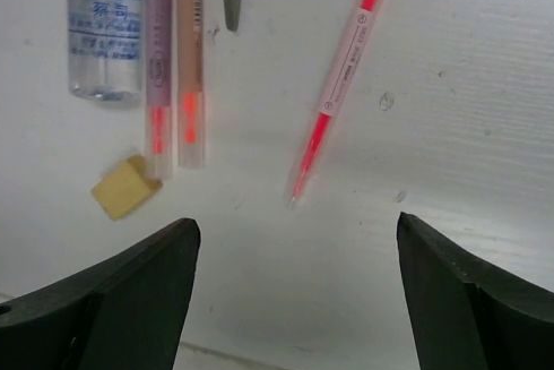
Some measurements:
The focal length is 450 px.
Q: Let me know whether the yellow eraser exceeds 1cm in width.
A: yes
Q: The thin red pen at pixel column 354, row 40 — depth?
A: 20.2cm
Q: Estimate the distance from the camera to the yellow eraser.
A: 24.1cm
